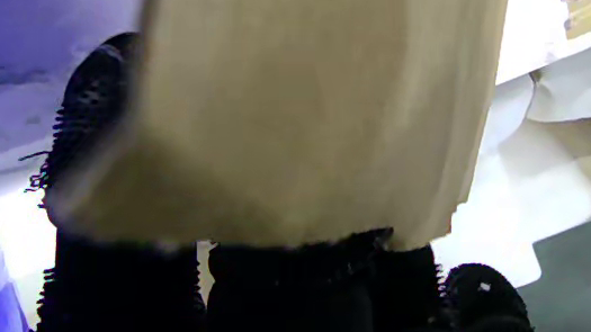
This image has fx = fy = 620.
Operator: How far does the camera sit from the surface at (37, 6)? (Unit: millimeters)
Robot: 154 mm
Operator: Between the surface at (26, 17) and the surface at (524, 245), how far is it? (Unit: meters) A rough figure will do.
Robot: 0.60 m
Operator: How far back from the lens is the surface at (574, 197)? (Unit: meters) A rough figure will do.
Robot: 0.66 m
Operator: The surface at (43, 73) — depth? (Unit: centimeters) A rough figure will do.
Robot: 19 cm
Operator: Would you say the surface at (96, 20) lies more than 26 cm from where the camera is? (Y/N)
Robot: N
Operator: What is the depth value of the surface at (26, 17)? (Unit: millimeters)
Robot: 158 mm
